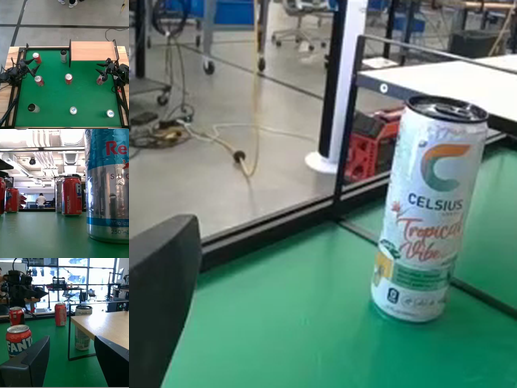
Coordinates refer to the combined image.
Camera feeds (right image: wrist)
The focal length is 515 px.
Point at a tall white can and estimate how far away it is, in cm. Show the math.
Pixel: (424, 208)
Edge pixels: (386, 201), (467, 217)
Apparent size = sqrt((467 - 386)^2 + (217 - 201)^2) = 83 px
Real size: about 5.5 cm
Depth = focal length * real size / apparent size = 515 * 5.5 / 83 = 34.1 cm
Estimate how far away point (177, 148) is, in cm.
262.8
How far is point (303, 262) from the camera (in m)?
0.427
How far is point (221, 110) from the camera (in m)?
3.180
